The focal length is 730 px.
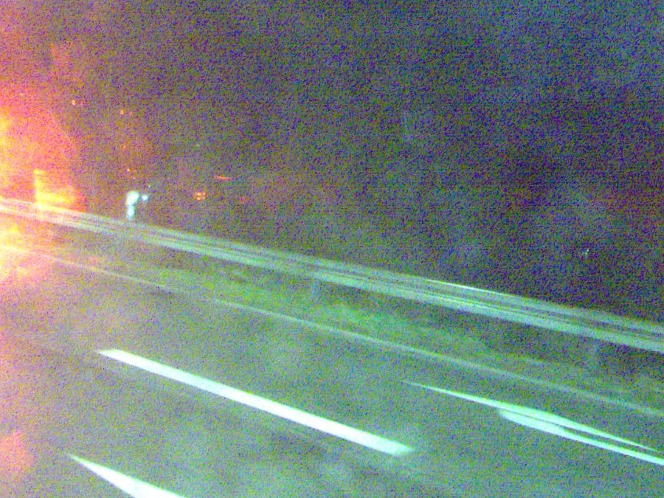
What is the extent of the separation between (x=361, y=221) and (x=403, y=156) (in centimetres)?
375

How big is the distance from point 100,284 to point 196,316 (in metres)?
2.24

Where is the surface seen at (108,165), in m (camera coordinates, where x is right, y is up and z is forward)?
(-5.67, 2.06, 18.93)

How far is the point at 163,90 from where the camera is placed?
1878cm

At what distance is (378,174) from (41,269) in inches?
291

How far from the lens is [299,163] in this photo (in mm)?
18591

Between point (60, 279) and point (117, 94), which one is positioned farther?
point (117, 94)

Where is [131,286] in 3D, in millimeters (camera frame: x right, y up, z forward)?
(-3012, -535, 11328)

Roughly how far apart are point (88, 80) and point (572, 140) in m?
17.5

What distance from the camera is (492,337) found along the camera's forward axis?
10346 millimetres

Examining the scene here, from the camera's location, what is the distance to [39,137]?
917 inches

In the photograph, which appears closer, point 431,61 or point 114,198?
point 431,61

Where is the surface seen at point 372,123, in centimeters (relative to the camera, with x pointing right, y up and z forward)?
(98, 287, 1714)

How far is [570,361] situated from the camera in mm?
9974

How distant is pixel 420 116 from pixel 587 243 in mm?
14605

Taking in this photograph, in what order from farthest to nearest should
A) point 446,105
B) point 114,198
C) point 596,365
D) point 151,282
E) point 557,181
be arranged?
1. point 557,181
2. point 114,198
3. point 446,105
4. point 151,282
5. point 596,365

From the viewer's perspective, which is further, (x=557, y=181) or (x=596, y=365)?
(x=557, y=181)

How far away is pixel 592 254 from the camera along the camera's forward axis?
2961 cm

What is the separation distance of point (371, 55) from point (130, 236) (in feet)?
24.7

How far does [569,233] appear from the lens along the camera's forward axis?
25.8 m

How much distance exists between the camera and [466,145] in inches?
586

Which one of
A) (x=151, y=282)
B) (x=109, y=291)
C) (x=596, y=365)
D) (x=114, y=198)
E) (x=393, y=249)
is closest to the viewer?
(x=596, y=365)

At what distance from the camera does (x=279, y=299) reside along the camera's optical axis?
409 inches
